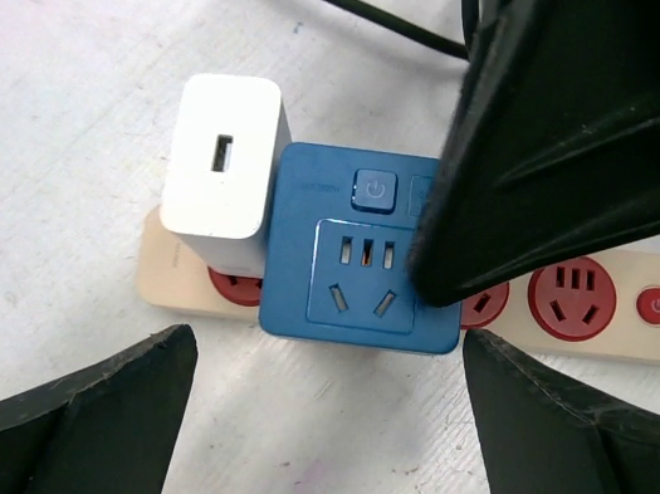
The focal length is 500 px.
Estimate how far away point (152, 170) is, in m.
0.244
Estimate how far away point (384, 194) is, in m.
0.147
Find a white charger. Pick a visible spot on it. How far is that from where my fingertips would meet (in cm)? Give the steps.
Where the fingertips would meet: at (327, 339), depth: about 14.9 cm
White charger: at (233, 133), depth: about 15.4 cm
Ahead = object depth - fingertip depth = 15.4 - 14.9 = 0.5 cm
Right of the fingertips: about -3.0 cm
Down from the fingertips: about -6.4 cm
Total distance = sqrt(ahead^2 + right^2 + down^2) = sqrt(0.5^2 + (-3.0)^2 + (-6.4)^2) = 7.1 cm
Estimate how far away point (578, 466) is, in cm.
7.7
